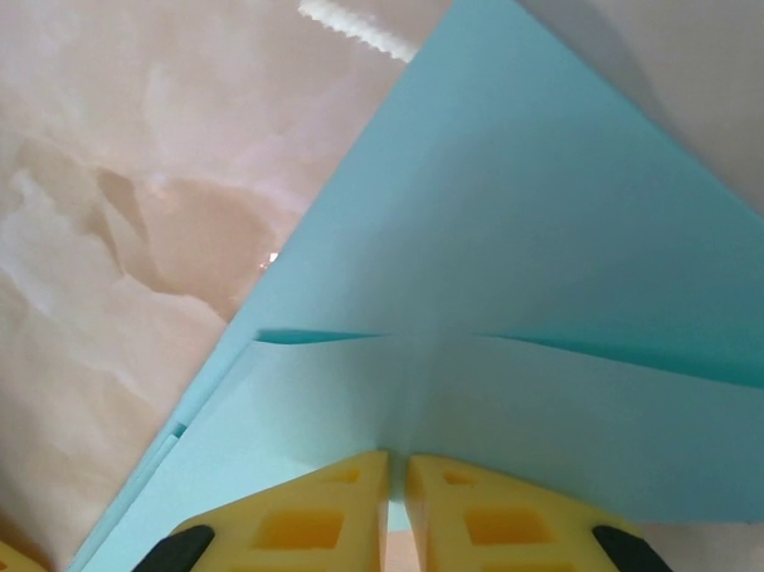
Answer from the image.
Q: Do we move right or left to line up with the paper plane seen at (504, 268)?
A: right
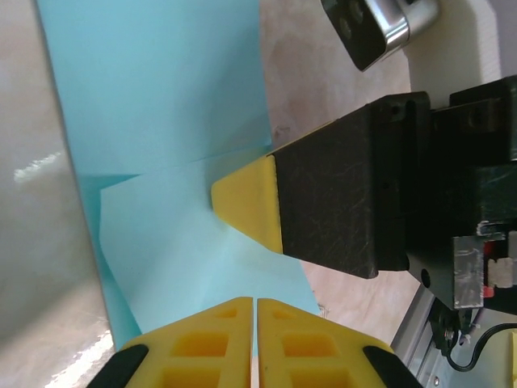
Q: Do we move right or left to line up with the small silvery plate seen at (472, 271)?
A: right
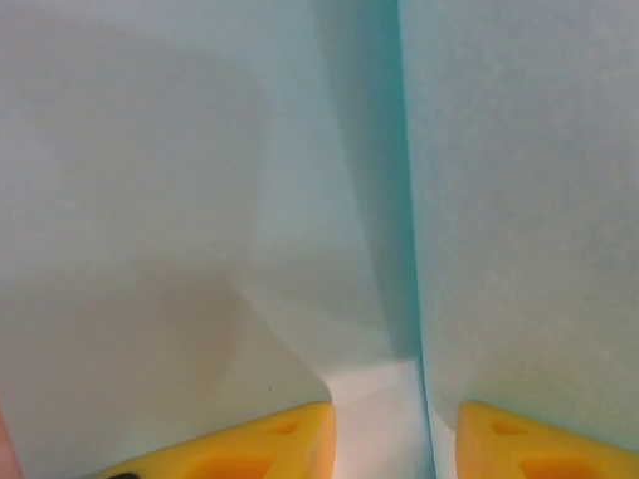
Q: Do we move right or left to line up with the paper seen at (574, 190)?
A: right
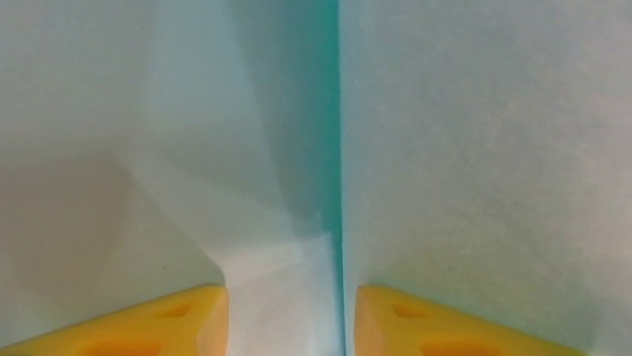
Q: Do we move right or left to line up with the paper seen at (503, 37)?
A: right
